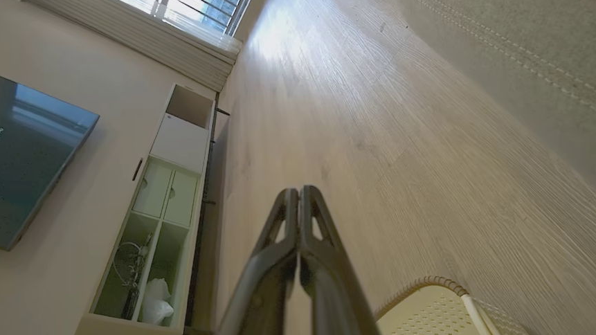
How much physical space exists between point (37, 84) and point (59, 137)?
27.31 inches

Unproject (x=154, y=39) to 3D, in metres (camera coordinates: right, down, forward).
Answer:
(-1.485, -1.314, 3.433)

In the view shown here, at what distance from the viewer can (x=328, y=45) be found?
1.434 metres

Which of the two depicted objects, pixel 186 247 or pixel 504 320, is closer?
pixel 504 320

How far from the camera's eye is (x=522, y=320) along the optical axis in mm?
472

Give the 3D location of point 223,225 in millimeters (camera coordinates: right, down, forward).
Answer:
(-401, 317, 1888)

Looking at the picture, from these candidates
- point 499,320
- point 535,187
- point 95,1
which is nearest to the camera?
point 499,320

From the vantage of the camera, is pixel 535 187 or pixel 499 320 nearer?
pixel 499 320

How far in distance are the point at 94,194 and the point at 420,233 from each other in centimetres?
191.3

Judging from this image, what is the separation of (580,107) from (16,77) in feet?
10.091

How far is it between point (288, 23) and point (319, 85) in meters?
1.026

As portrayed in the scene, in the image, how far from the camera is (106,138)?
2365 mm

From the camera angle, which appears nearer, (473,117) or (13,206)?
(473,117)

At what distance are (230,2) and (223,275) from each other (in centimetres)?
297.3

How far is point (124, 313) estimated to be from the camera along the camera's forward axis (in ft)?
4.587

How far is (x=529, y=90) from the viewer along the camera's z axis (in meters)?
0.273

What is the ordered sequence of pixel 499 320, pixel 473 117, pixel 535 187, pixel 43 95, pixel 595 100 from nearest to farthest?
1. pixel 595 100
2. pixel 499 320
3. pixel 535 187
4. pixel 473 117
5. pixel 43 95

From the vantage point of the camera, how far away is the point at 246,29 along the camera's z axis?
358.4cm

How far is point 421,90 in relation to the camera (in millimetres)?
807

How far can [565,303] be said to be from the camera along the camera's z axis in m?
0.435

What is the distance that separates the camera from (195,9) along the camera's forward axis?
3.515m

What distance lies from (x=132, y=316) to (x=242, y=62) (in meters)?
2.464

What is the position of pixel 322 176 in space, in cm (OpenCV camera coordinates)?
(7.9, 3.0, 109.7)
